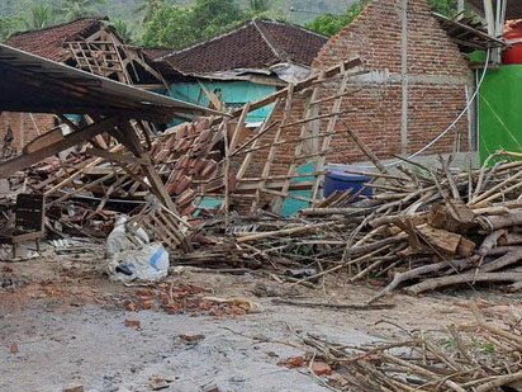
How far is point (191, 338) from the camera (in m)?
5.820
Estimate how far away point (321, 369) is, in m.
4.816
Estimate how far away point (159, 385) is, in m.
4.719
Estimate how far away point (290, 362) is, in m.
5.016
